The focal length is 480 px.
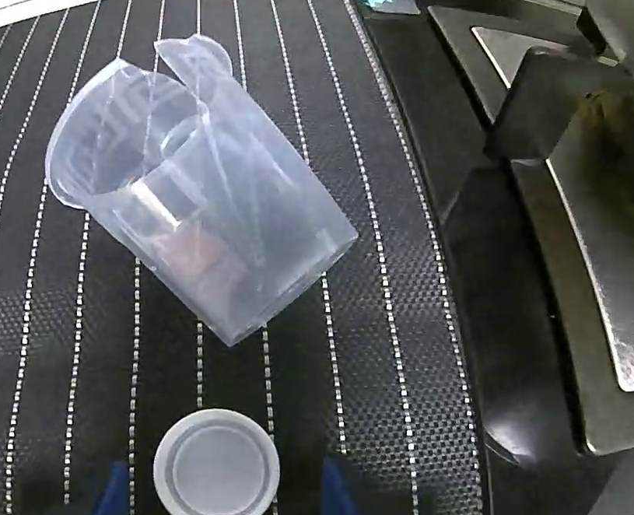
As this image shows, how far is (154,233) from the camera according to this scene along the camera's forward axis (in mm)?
115

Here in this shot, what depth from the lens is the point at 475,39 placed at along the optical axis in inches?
8.78

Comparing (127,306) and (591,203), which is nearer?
(127,306)

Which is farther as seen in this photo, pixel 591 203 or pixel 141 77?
pixel 591 203

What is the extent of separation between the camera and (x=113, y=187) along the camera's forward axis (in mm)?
112

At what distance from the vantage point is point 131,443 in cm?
12.3

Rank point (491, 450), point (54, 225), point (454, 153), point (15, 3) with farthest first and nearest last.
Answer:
point (15, 3), point (454, 153), point (54, 225), point (491, 450)

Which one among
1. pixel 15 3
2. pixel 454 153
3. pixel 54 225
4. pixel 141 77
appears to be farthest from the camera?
pixel 15 3

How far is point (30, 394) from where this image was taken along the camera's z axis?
0.415 feet

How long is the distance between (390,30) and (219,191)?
169 mm

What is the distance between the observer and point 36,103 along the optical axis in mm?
194

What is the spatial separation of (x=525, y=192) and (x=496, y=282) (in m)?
0.04

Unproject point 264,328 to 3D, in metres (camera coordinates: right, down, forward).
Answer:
(-0.016, 0.022, 0.145)

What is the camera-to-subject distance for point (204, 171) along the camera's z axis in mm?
108

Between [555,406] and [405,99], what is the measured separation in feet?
0.44

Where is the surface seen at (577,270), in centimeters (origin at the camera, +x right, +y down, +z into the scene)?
(9.5, 0.0, 15.6)

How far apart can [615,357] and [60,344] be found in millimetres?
187

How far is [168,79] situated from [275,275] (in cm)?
5.5

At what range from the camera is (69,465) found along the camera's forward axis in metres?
0.12

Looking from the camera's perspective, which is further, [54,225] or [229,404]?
[54,225]

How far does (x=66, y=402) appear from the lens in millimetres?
127

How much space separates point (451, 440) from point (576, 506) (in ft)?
0.17

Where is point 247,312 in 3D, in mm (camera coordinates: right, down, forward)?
(-17, 13, 114)
